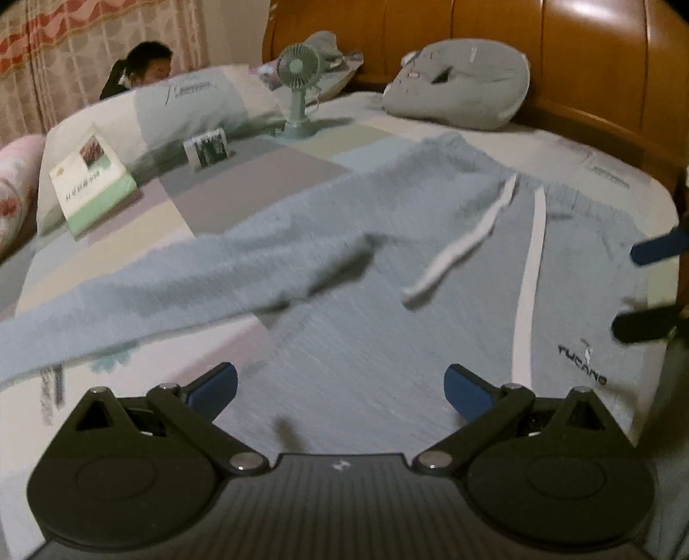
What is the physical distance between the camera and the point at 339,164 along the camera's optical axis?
0.471 m

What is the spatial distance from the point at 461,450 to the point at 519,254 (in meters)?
0.248

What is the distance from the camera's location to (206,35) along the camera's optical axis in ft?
5.474

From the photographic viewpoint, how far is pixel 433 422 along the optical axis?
0.564 ft

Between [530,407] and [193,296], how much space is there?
0.906 feet

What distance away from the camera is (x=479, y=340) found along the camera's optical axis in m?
0.207

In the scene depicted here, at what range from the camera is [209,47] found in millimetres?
1740

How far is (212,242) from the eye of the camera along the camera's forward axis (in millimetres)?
308

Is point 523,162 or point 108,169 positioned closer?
point 523,162

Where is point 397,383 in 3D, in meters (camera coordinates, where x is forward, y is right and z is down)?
(0.195, 0.036, 0.059)

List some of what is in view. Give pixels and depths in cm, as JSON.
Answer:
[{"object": "sweatpants", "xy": [366, 344], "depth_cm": 21.9}]

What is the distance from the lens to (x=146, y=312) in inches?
10.67

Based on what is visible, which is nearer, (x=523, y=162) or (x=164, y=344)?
(x=164, y=344)

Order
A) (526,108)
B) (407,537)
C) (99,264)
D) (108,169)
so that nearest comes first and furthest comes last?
(407,537)
(99,264)
(108,169)
(526,108)

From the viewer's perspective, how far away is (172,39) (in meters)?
1.504

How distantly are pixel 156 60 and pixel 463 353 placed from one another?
138.4cm

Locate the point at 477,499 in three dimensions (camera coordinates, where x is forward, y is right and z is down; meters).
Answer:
(0.045, 0.025, 0.038)

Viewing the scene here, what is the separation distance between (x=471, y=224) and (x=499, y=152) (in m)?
0.271
